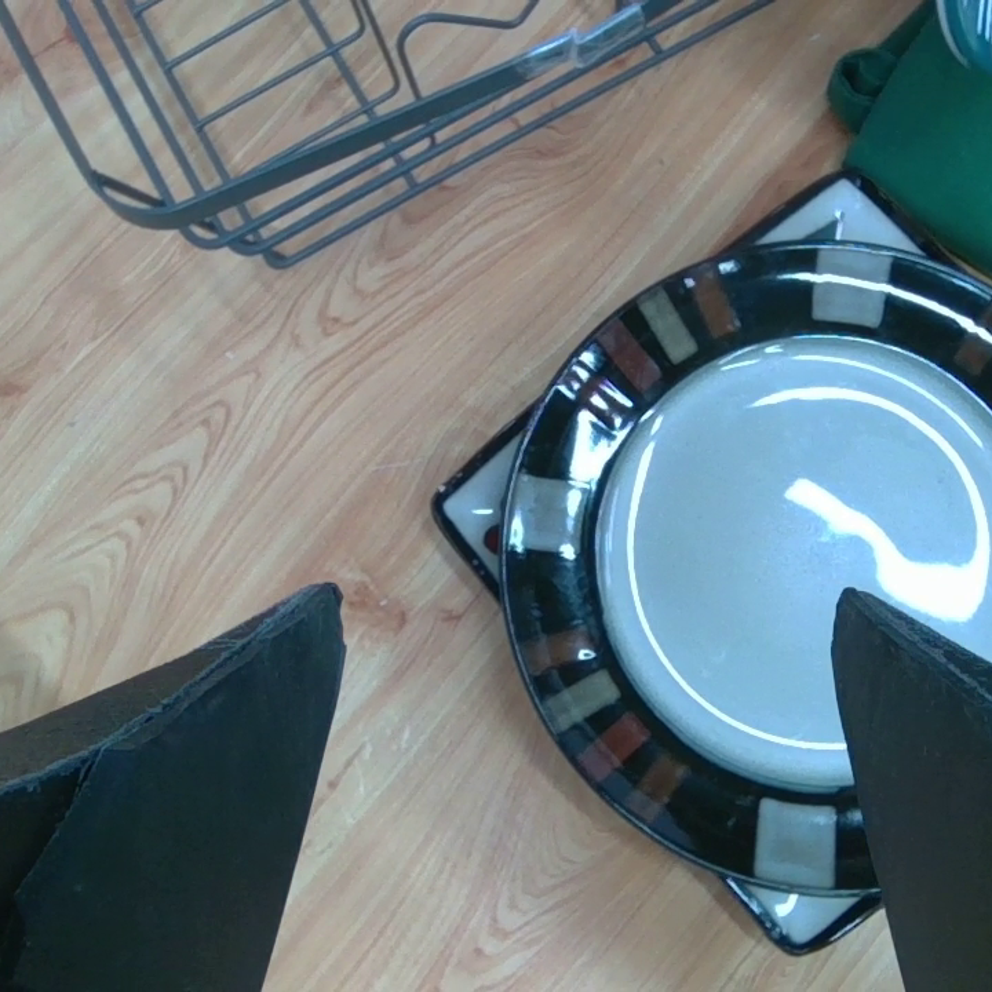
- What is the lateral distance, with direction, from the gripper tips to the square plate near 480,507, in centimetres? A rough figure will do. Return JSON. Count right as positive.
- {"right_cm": -4}
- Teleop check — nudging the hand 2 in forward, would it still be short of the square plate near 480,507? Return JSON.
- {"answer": true}
